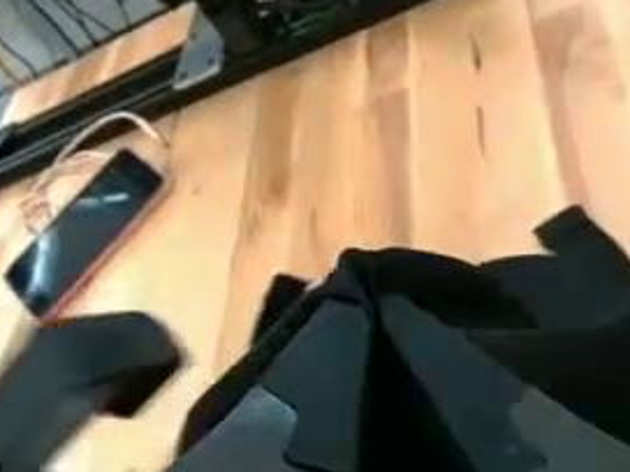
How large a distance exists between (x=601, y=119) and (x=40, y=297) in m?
0.430

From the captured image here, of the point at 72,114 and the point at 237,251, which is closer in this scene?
the point at 237,251

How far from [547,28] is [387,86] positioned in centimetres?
11.6

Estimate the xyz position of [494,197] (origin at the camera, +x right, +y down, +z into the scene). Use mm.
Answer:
(102, -22, 431)

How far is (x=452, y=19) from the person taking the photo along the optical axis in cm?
54.5

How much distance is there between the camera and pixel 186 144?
0.636 metres

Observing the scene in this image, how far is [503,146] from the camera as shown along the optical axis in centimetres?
45.0

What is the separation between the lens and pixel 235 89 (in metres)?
0.646

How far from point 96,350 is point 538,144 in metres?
0.324

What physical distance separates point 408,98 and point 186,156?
0.203 meters

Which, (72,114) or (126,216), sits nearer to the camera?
(126,216)

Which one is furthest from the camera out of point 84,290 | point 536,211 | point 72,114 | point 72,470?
point 72,114

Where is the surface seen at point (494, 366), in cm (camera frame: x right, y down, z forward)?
(1.9, 1.4, 8.0)

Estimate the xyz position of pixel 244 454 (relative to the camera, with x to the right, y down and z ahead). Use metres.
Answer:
(-0.006, 0.018, 0.061)

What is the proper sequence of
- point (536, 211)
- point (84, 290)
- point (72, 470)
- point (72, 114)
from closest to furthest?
point (536, 211) < point (72, 470) < point (84, 290) < point (72, 114)

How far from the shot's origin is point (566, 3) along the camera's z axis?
494 millimetres

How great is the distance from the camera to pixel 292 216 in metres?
0.512

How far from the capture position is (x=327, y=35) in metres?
0.603

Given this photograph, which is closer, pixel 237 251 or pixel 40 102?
pixel 237 251

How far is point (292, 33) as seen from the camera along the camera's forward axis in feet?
2.014

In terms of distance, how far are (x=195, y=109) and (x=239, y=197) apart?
5.76 inches

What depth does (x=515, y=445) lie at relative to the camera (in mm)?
64
